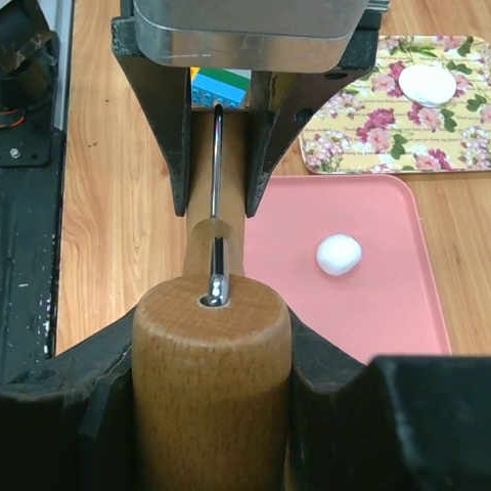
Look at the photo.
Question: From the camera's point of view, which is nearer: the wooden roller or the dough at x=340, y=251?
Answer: The wooden roller.

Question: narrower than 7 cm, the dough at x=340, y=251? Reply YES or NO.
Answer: YES.

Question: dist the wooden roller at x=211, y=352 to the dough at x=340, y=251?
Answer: 39 cm.

